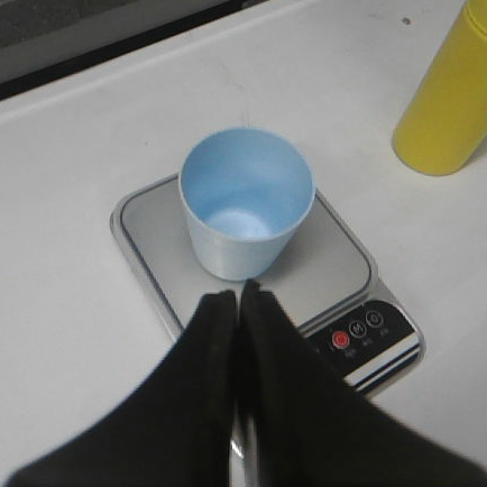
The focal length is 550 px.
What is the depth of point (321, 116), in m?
0.484
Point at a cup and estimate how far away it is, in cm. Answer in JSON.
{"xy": [247, 187], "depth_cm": 35.0}
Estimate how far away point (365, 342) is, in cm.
36.5
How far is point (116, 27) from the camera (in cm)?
48.7
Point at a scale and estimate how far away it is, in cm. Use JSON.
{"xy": [323, 279], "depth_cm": 36.6}
